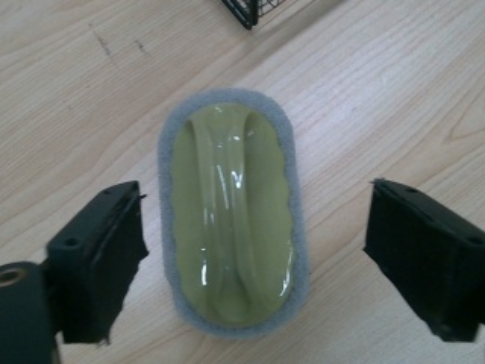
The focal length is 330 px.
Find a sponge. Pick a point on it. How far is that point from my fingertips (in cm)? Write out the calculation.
Where the fingertips would meet: at (249, 204), depth: about 11.4 cm
Sponge: at (235, 257), depth: about 15.9 cm
Forward = object depth - fingertip depth = 15.9 - 11.4 = 4.5 cm
Right of the fingertips: about -0.3 cm
Down from the fingertips: about 2.9 cm
Straight-line distance = sqrt(forward^2 + right^2 + down^2) = sqrt(4.5^2 + (-0.3)^2 + 2.9^2) = 5.4 cm
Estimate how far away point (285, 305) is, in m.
0.188
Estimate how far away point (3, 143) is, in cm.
22.7
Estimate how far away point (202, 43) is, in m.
0.224
